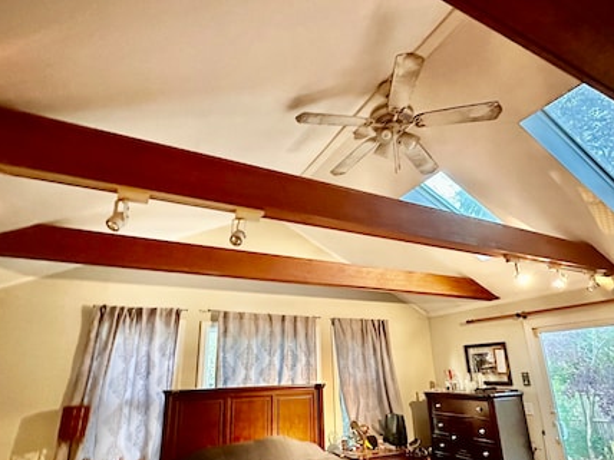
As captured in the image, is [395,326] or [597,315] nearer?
[597,315]

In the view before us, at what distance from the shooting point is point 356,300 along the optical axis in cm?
463

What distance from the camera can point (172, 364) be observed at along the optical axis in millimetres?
3414

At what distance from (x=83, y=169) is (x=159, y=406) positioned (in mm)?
2608

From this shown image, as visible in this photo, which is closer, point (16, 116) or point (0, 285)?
point (16, 116)

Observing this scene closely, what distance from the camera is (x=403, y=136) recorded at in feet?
6.36

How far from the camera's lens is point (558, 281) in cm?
269

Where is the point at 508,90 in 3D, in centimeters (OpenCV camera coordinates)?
(118, -80, 212)

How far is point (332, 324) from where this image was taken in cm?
431

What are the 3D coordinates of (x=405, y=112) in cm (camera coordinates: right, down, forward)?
(50, -58, 182)

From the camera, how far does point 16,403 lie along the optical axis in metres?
2.97

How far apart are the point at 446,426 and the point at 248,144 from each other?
12.0 ft

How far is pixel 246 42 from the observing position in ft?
4.70

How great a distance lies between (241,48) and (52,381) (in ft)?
10.7

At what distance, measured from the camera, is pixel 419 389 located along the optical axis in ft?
15.1

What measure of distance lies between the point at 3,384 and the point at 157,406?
1.21 meters

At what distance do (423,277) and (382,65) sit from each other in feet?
8.17

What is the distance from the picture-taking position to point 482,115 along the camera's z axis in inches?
65.9

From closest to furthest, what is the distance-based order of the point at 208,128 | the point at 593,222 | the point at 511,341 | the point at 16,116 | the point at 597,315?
the point at 16,116
the point at 208,128
the point at 593,222
the point at 597,315
the point at 511,341

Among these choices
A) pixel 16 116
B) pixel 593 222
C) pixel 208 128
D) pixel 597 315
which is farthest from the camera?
pixel 597 315

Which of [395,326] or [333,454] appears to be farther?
[395,326]

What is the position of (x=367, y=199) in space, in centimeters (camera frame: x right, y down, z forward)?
(36, -16, 207)

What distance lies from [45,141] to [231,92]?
770 millimetres
